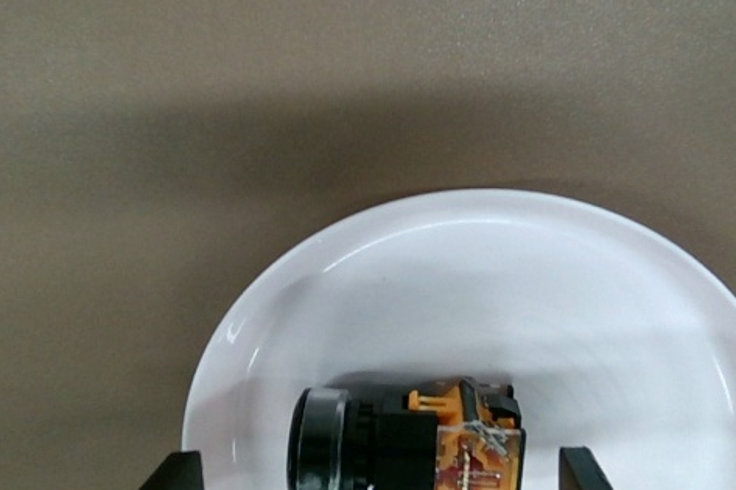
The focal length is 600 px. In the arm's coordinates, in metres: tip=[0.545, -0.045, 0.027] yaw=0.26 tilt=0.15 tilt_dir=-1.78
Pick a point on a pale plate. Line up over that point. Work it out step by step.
Pale plate: at (543, 283)
Where the gripper would land: (383, 446)
Error right in the picture ≈ 0.046 m
Error up in the picture ≈ 0.041 m
Picture right, in the arm's axes = (cos(yaw), sin(yaw)) = (cos(0.26), sin(0.26)) = (0.966, 0.257)
Picture up, in the arm's axes = (-sin(yaw), cos(yaw)) = (-0.257, 0.966)
Move = error right * picture right + error up * picture up = 0.046 * (0.966, 0.257) + 0.041 * (-0.257, 0.966) = (0.034, 0.051) m
New position = tip + move = (0.545, -0.045) + (0.034, 0.051) = (0.579, 0.006) m
Length of the move = sqrt(0.034^2 + 0.051^2) = 0.061 m
Lined up to begin with (within 0.02 m)? 0.061 >= 0.02, so no
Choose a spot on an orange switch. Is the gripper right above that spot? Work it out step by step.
Orange switch: at (410, 464)
Where the gripper would land: (383, 446)
Error right in the picture ≈ 0.007 m
Error up in the picture ≈ -0.005 m
Picture right, in the arm's axes = (cos(yaw), sin(yaw)) = (cos(0.26), sin(0.26)) = (0.966, 0.257)
Picture up, in the arm's axes = (-sin(yaw), cos(yaw)) = (-0.257, 0.966)
Move = error right * picture right + error up * picture up = 0.007 * (0.966, 0.257) + (-0.005) * (-0.257, 0.966) = (0.008, -0.003) m
New position = tip + move = (0.545, -0.045) + (0.008, -0.003) = (0.553, -0.048) m
Length of the move = sqrt(0.008^2 + (-0.003)^2) = 0.009 m
Lined up (within 0.02 m)? 0.009 < 0.02, so yes
